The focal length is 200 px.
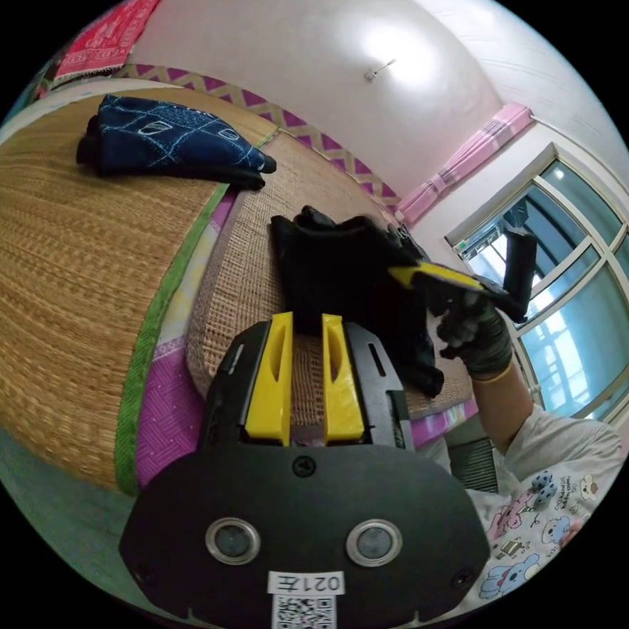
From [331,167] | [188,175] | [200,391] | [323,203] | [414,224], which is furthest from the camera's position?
[414,224]

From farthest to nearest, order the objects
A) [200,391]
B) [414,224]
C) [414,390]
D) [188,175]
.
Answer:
1. [414,224]
2. [414,390]
3. [188,175]
4. [200,391]

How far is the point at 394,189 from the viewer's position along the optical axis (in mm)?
1852

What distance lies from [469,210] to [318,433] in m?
2.106

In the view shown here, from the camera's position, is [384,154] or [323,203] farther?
[384,154]

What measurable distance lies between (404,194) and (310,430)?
246.5cm

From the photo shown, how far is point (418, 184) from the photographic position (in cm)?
176.5

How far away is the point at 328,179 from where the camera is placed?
2.984 ft

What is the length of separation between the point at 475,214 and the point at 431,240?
0.513 m

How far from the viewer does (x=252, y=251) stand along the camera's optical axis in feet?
0.898

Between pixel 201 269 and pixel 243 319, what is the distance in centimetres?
8.4

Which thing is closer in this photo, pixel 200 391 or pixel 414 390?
pixel 200 391

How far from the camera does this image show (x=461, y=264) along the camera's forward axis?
1359 millimetres

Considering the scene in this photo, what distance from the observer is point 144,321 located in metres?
0.136

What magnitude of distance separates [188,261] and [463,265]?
181.6 cm

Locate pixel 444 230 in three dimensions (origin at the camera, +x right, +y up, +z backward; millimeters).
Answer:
(1211, 772, -1533)

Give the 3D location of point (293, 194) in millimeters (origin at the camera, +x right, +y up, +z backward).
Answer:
(-57, 322, -480)

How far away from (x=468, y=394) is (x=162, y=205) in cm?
97.6

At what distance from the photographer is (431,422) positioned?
37.4 centimetres

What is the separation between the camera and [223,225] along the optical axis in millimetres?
272

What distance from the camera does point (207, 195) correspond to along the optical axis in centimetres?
25.9

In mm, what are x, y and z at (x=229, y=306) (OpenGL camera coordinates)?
(-93, 8, -209)
